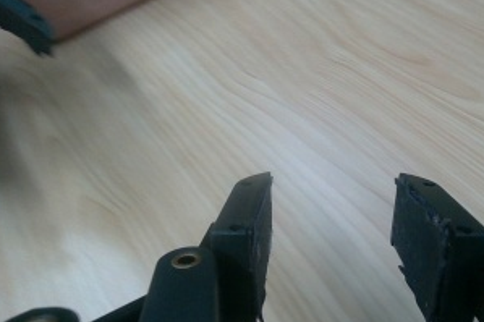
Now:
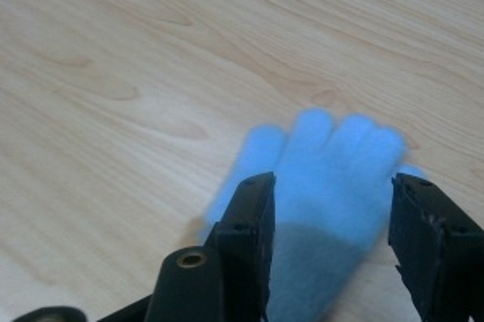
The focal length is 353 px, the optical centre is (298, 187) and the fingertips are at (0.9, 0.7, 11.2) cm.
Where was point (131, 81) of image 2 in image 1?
[473, 84]
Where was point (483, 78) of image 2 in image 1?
out of view
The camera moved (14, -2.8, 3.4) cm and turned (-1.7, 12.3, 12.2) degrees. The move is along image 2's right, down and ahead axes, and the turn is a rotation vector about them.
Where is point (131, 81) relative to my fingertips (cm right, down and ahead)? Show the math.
In image 1: (473, 84)
Lens distortion: small
With the camera's turn undone = (473, 84) rotated by (1.7, -12.3, -12.2) degrees = (364, 55)
Parallax in x = 364 - 131 = 233 px
Pixels from centre = 364 - 298 = 66 px
Depth = (focal length * move right - pixels from centre * move ahead) / parallax = (353 * 14 - 66 * 3.4) / 233 = (4942 - 224.4) / 233 = 4717.6 / 233 = 20.2 cm
Right of the camera = (x - centre x) * depth / focal length = (131 - 298) * 20.2 / 353 = -9.6 cm
Down from the camera = (y - centre y) * depth / focal length = (81 - 187) * 20.2 / 353 = -6.1 cm
Offset = (right, down, depth) - fingertips = (-9.6, -6.1, 20.2) - (0.9, 0.7, 11.2) = (-10.5, -6.8, 9.0) cm
Would closing now pinch that exact spot? no
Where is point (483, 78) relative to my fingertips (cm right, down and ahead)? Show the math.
In image 1: out of view, so can't triangulate
Depth by eye: about 21.0 cm
Right of the camera = (x - centre x) * depth / focal length = (483 - 298) * 21.0 / 353 = 11.0 cm
Down from the camera = (y - centre y) * depth / focal length = (78 - 187) * 21.0 / 353 = -6.5 cm
Offset = (right, down, depth) - fingertips = (11.0, -6.5, 21.0) - (0.9, 0.7, 11.2) = (10.1, -7.2, 9.8) cm
Would closing now pinch that exact spot? no
